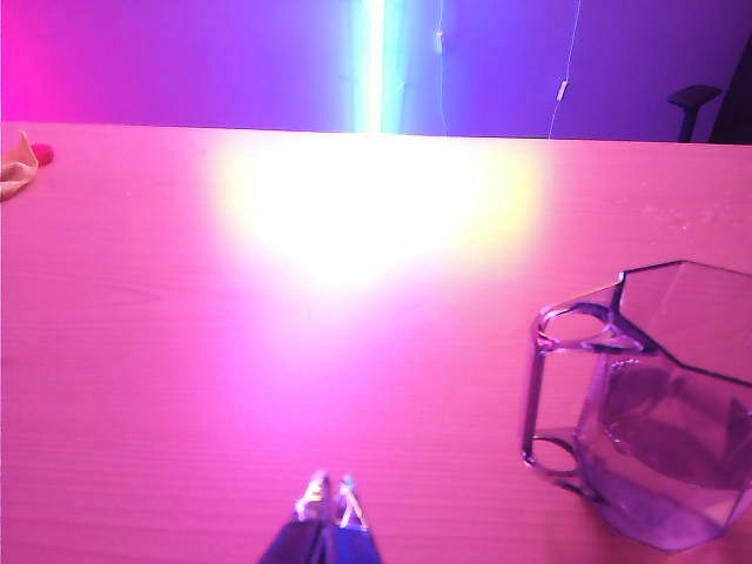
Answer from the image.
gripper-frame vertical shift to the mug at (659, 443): down: 64 millimeters
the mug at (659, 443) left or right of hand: right
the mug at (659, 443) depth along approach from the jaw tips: 77 millimeters
